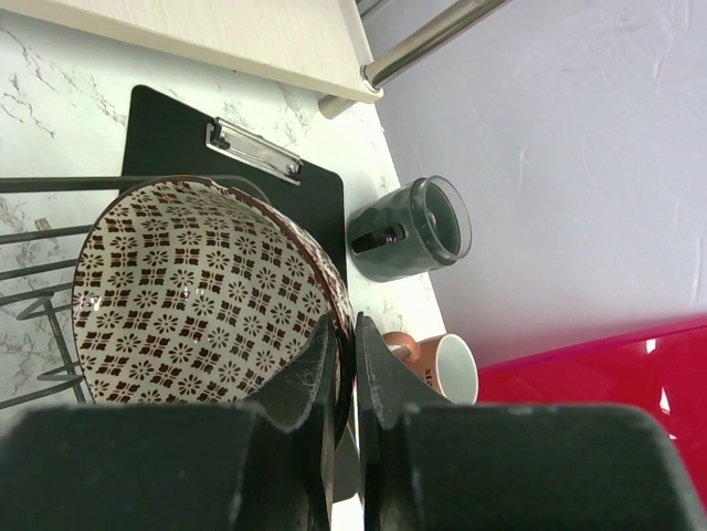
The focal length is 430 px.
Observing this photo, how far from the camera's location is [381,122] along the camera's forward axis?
62.8 centimetres

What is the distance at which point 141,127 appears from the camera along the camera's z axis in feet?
1.015

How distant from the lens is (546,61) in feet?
1.625

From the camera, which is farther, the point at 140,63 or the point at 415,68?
the point at 415,68

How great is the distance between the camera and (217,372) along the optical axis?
0.185m

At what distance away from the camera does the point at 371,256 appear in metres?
0.427

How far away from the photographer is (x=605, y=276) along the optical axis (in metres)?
0.488

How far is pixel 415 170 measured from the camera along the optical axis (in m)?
0.605

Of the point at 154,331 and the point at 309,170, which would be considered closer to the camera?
the point at 154,331

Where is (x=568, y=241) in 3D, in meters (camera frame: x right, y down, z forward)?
(0.256, -0.029, 0.507)

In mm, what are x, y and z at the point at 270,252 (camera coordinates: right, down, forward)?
(-33, -6, 175)

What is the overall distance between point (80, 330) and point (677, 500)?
19.3cm

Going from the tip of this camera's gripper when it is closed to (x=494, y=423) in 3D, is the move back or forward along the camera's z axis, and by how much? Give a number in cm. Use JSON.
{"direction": "back", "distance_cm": 11.5}

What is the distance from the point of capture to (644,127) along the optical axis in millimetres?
449

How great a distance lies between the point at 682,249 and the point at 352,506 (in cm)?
41.5

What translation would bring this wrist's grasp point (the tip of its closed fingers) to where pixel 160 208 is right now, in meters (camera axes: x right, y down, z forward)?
(-0.069, -0.042, 0.011)

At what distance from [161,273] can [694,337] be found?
49.3cm

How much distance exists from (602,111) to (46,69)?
20.14 inches

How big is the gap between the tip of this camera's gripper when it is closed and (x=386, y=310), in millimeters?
322

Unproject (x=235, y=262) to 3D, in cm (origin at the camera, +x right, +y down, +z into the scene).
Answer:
(-4.9, -0.2, 18.3)

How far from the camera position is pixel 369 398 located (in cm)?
8.0

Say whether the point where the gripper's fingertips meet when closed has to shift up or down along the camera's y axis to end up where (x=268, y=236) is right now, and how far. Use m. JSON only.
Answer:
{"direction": "up", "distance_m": 0.033}

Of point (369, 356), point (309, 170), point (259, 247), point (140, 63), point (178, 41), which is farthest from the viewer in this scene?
point (309, 170)

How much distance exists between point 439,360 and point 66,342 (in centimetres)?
29.1

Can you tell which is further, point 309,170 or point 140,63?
point 309,170

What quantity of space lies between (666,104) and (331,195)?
35.4 cm

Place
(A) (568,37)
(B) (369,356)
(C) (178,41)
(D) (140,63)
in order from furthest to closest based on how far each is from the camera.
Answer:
(A) (568,37), (D) (140,63), (C) (178,41), (B) (369,356)
